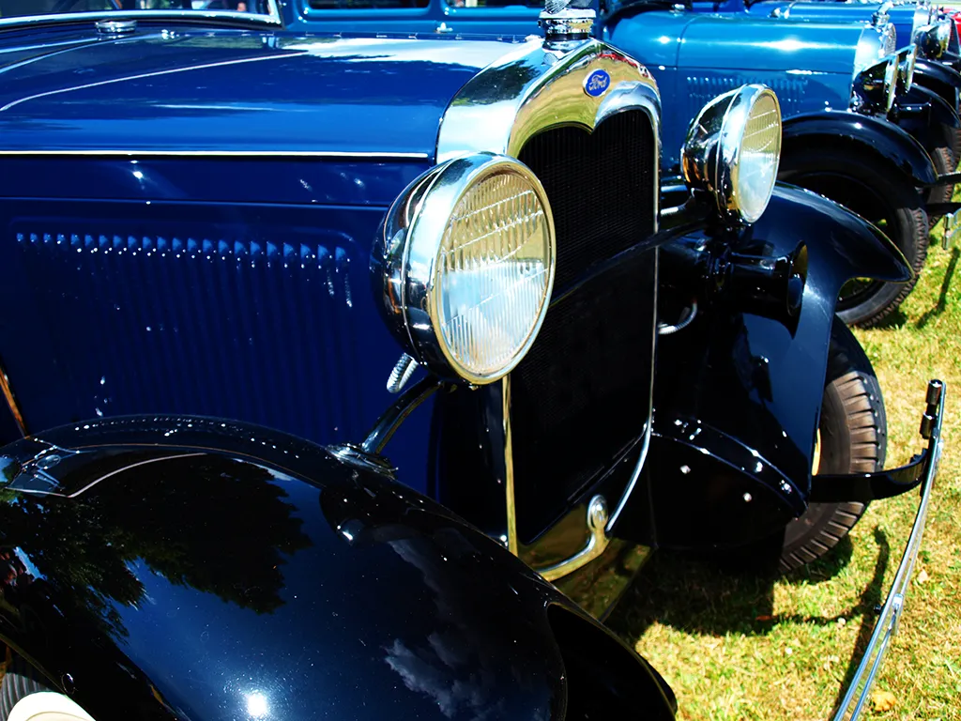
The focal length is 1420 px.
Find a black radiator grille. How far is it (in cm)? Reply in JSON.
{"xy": [589, 319], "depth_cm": 173.5}
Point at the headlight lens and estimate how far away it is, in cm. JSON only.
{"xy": [469, 267], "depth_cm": 138.6}
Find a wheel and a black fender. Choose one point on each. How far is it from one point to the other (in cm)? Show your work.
Wheel: pixel (840, 448), depth ~ 213.5 cm
Black fender: pixel (750, 371), depth ~ 193.0 cm
Gap across the image ~ 21.0 cm
Depth gap = 213.5 - 193.0 = 20.5 cm
Distance = sqrt(gap across the image**2 + depth gap**2) = sqrt(21.0**2 + 20.5**2) = 29.3 cm
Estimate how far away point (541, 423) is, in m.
1.679
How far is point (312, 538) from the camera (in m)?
1.347
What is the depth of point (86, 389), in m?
1.807
